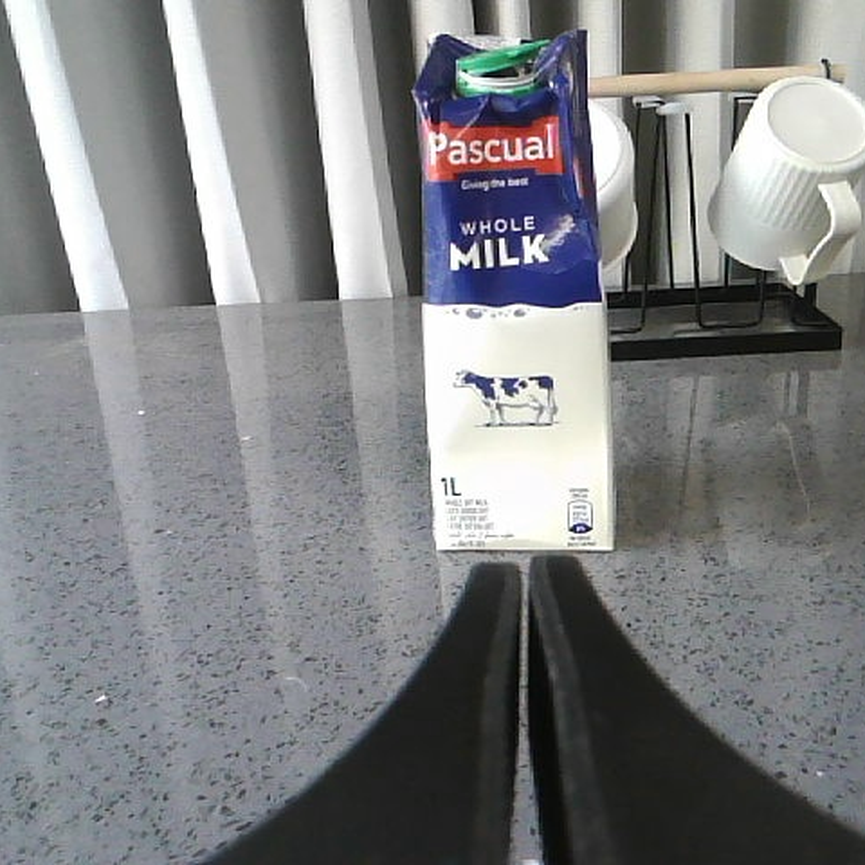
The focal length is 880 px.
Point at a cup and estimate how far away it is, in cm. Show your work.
Location: (783, 208)
Opposite edges: (734, 149), (859, 202)
Size in pixels = √((859 - 734)² + (202 - 149)²) = 136 px
True size ≈ 8.1 cm
Depth = focal length × true size / size in pixels = 880 × 8.1 / 136 = 52.4 cm
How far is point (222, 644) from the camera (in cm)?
31.8
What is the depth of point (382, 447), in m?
0.47
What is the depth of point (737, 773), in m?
0.07
